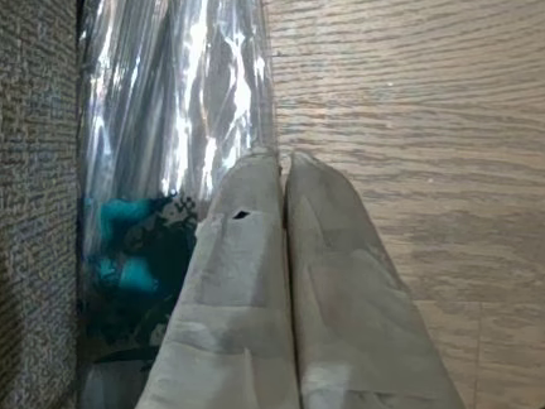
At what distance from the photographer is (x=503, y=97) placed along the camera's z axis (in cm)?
54.6

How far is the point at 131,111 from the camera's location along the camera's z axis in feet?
1.527

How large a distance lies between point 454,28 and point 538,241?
0.494 feet

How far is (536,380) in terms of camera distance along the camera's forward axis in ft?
1.855

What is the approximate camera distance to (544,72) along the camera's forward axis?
546 mm

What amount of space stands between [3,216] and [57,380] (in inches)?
4.89

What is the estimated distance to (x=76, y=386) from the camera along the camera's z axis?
0.447m

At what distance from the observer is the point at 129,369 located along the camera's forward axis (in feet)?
1.484

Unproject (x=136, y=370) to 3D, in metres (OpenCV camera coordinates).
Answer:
(-0.078, 0.093, 0.453)

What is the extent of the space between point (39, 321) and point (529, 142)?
35.1 centimetres

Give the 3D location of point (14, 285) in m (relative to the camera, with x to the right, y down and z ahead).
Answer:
(-0.096, 0.030, 0.293)

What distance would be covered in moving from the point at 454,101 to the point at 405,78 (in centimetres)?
3.5

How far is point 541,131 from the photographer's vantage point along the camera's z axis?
1.802 feet

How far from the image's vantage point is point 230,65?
0.483m

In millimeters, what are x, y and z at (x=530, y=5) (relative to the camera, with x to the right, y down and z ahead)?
(163, -127, 541)

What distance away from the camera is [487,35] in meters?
0.541

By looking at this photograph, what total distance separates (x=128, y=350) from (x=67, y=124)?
0.448ft

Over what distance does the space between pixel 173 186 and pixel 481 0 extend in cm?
23.8
